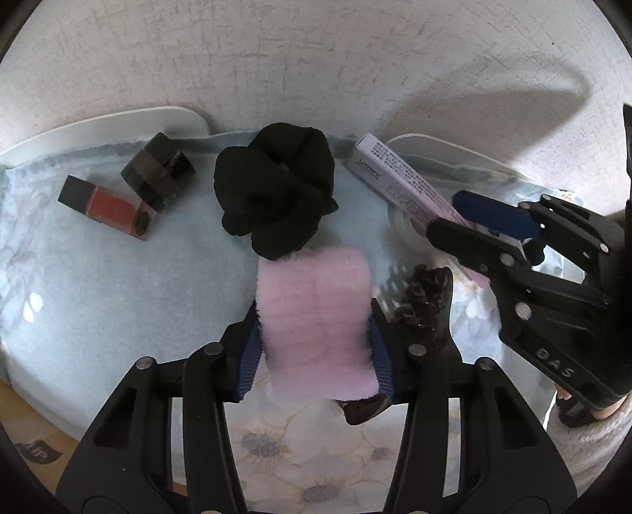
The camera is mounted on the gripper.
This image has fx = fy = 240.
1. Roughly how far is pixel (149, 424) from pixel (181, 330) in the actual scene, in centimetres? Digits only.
6.7
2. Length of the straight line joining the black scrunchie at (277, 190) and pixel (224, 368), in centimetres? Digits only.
7.0
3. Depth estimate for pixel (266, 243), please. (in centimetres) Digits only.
9.9
